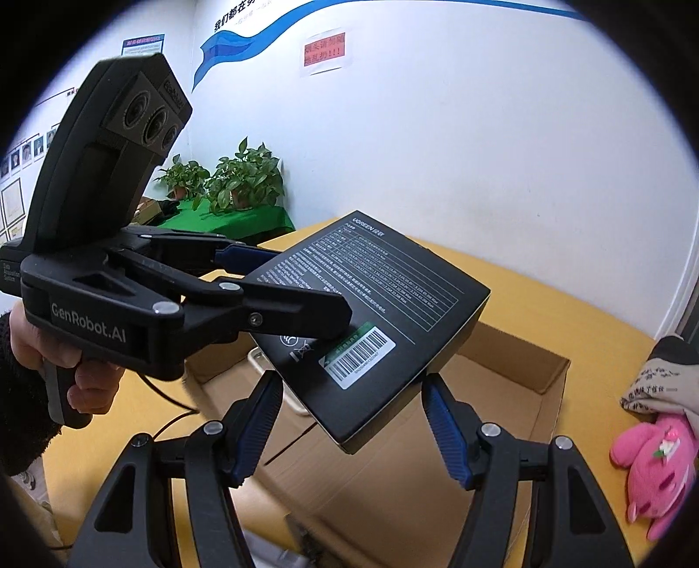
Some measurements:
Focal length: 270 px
Tell me the distance from the camera to the barcode label at pixel (358, 356). Use meters. No need to be exact. Reply in plain English. The photo places the barcode label at pixel (358, 356) at a depth of 0.11 m.
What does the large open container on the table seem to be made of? Brown cardboard
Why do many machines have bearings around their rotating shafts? Bearings support the shaft and reduce friction so that it turns smoothly.
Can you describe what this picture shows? Black grippers, one of them held by a person's hand, are handling a dark printed package above an open carton on a yellow table, with potted plants and a white wall behind.
what is distance of the point at (253, 177) to the camera
Use meters. No need to be exact. Reply in plain English. The distance from the camera to the point at (253, 177) is 1.05 m.
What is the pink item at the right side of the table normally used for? Playing or cuddling, as a soft toy
How far do you reckon the barcode label at pixel (358, 356) is from the point at (389, 107)? Use meters. No need to be exact. Reply in plain English. The barcode label at pixel (358, 356) and the point at (389, 107) are 0.92 m apart.
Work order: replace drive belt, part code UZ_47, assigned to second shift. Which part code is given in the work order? UZ_47
